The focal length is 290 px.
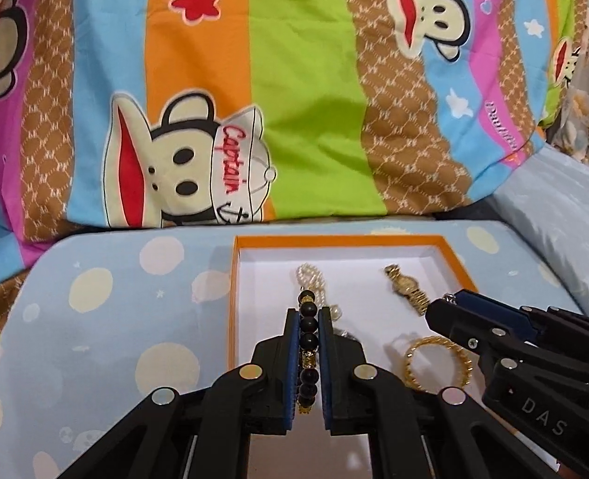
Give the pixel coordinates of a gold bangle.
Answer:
[439, 361]

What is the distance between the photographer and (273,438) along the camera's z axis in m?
0.148

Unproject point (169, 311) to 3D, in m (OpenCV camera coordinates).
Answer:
(-0.101, 0.057, 0.212)

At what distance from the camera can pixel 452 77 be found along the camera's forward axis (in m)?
0.396

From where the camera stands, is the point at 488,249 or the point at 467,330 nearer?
the point at 467,330

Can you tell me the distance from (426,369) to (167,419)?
0.646 feet

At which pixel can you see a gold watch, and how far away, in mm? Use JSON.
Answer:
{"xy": [407, 289], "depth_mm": 240}

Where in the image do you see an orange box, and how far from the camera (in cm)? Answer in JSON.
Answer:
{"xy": [233, 294], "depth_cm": 20.5}

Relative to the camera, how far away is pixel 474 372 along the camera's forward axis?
0.597ft

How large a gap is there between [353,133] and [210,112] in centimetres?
18.8

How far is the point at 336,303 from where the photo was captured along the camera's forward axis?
232 millimetres

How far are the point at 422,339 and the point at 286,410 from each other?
0.594 feet

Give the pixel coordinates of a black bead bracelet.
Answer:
[308,350]

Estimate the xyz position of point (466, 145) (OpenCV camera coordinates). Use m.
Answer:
(0.274, -0.152, 0.384)

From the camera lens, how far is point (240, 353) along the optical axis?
19.1 cm

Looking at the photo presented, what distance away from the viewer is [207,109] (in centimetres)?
30.5

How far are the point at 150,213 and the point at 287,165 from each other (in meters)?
0.179

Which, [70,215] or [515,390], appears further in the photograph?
[70,215]

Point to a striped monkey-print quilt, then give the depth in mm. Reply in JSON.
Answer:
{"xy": [261, 79], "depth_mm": 308}

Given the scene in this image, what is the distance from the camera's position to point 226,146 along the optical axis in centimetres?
32.9

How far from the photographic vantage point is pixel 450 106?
39.3 centimetres

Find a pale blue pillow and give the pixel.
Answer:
[578,228]

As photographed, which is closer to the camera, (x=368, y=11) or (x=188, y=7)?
(x=188, y=7)
